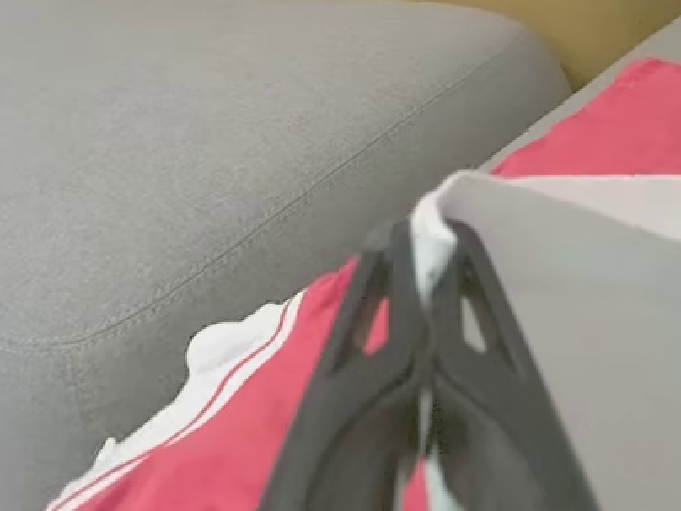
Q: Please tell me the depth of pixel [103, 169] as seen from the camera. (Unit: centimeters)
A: The camera is 60.7 centimeters from pixel [103, 169].
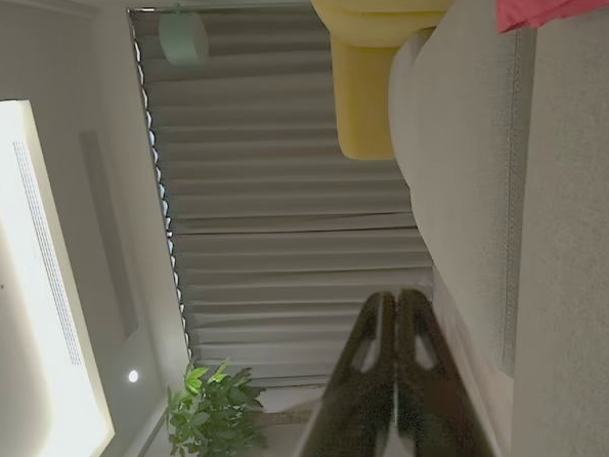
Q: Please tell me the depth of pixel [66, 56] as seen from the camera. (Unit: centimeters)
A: The camera is 332.7 centimeters from pixel [66, 56].
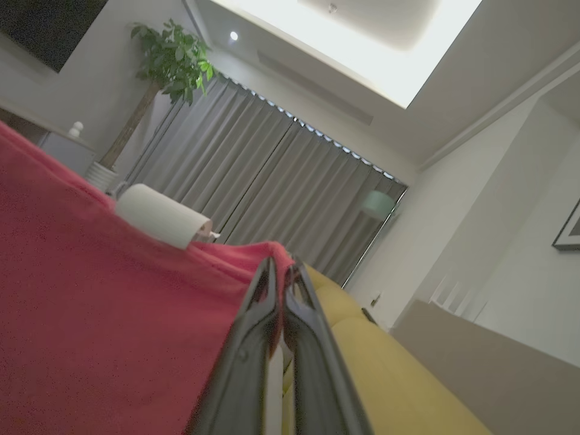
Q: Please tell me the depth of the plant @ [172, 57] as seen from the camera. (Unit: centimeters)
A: The camera is 278.8 centimeters from the plant @ [172, 57].
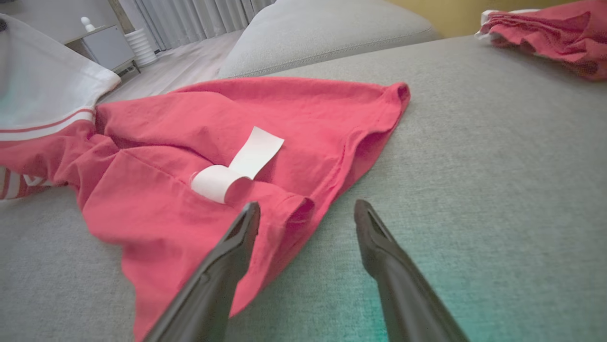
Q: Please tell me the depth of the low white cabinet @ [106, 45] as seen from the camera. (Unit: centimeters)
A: The camera is 207.6 centimeters from the low white cabinet @ [106, 45].
